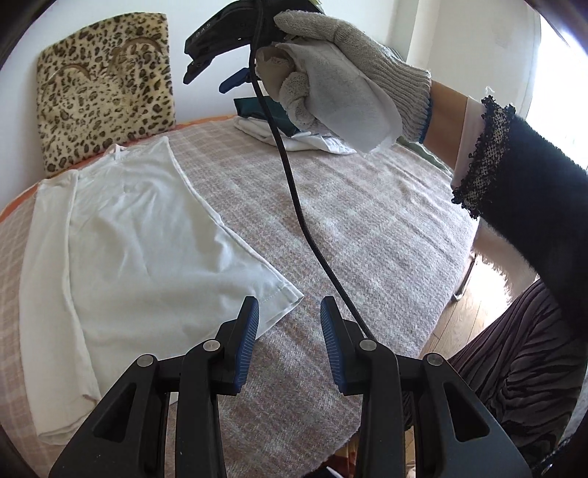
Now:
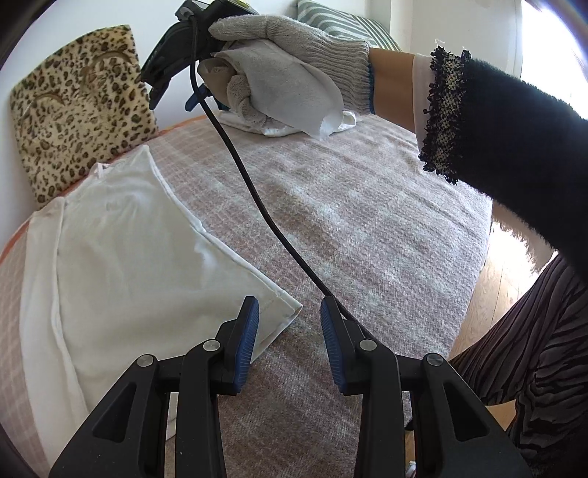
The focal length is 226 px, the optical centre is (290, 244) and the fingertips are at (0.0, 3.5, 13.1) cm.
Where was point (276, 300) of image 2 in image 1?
[283, 289]
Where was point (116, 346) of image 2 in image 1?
[129, 315]
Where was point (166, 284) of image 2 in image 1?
[186, 265]
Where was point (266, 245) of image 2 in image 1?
[276, 245]
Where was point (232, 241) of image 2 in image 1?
[246, 237]
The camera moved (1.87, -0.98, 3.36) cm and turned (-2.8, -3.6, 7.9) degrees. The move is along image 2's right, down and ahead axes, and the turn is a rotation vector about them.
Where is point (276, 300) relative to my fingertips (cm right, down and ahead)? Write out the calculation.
Match in image 1: (283, 289)
Lens distortion: small
Corrected for the turn = (283, 289) rotated by (2.8, 3.6, -7.9) degrees = (303, 277)
Shift in x = 303 - 276 = 27 px
Pixels from centre = 303 - 290 = 13 px
Depth = (focal length * move right - pixels from centre * move ahead) / shift = (226 * 1.87 - 13 * 3.36) / 27 = (422.62 - 43.68) / 27 = 378.94 / 27 = 14.0 cm
Right of the camera = (x - centre x) * depth / focal length = (276 - 290) * 14.0 / 226 = -0.9 cm
Down from the camera = (y - centre y) * depth / focal length = (300 - 244) * 14.0 / 226 = 3.5 cm
Offset = (right, down, depth) - fingertips = (-0.9, 3.5, 14.0) - (0.0, 3.5, 13.1) = (-0.9, 0.0, 0.9) cm
Between the fingers? maybe
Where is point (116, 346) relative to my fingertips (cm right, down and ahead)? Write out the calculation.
Match in image 1: (129, 315)
Lens distortion: too large to triangulate
Estimated depth: about 11.5 cm
Right of the camera: about -12.7 cm
Down from the camera: about 7.4 cm
Offset = (right, down, depth) - fingertips = (-12.7, 7.4, 11.5) - (0.0, 3.5, 13.1) = (-12.7, 3.9, -1.6) cm
Between the fingers? no
